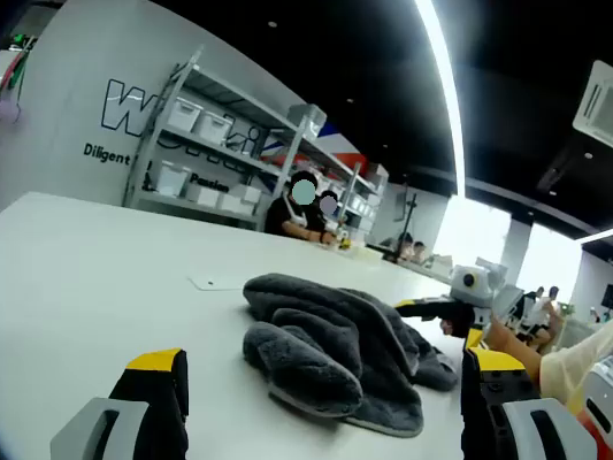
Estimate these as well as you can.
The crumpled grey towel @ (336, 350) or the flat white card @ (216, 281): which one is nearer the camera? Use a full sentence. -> Comparing the crumpled grey towel @ (336, 350) with the flat white card @ (216, 281), the nearer to the camera is the crumpled grey towel.
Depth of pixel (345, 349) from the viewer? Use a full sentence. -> Pixel (345, 349) has a depth from the camera of 207 millimeters.
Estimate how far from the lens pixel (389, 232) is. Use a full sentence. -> The estimated depth of pixel (389, 232) from the camera is 6074 millimeters.
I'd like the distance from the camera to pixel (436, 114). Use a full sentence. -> In this image, the depth of pixel (436, 114) is roughly 2870 millimeters.
